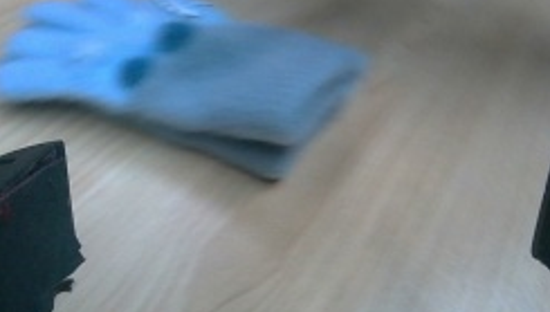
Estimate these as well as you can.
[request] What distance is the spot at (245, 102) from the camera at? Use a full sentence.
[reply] The scene depth at the spot at (245, 102) is 0.159 m.
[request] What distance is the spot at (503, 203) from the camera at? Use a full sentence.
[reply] The scene depth at the spot at (503, 203) is 0.183 m.
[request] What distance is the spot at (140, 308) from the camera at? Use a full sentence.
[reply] The scene depth at the spot at (140, 308) is 0.136 m.
